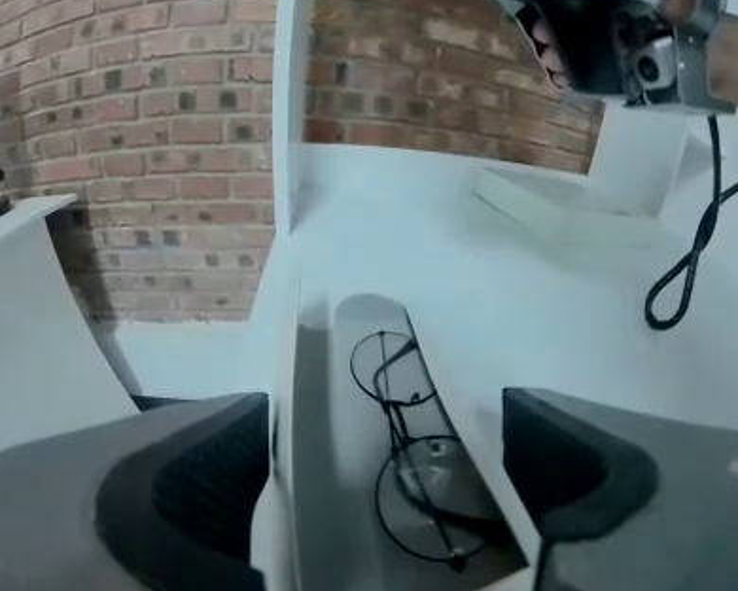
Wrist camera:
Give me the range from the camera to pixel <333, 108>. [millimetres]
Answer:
500 mm
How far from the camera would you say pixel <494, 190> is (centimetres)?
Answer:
49.0 cm
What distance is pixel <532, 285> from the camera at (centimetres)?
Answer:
28.0 cm
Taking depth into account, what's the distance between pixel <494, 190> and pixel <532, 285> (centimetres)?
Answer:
29.1 cm
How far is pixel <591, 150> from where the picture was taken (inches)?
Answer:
23.8 in
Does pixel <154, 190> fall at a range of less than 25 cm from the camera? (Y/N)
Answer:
N
